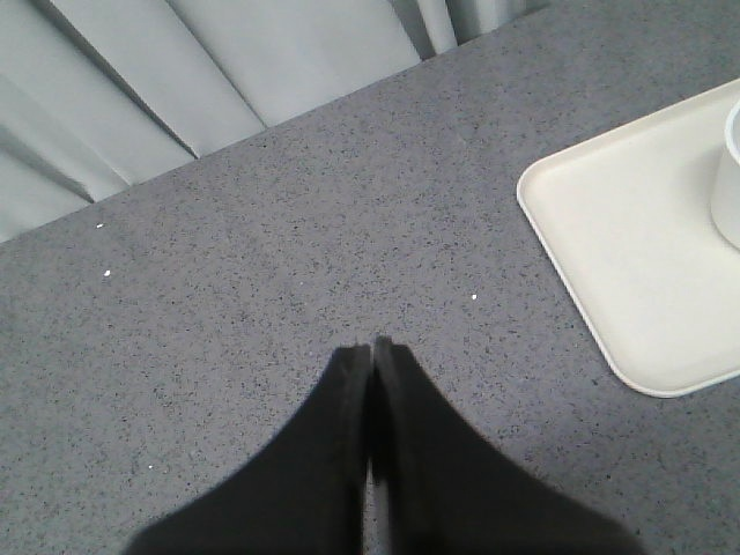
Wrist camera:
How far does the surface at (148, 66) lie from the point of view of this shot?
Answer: About 547 mm.
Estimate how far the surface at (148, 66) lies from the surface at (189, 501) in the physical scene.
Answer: About 391 mm.
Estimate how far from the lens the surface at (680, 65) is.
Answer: About 506 mm.
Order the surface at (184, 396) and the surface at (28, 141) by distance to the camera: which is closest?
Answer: The surface at (184, 396).
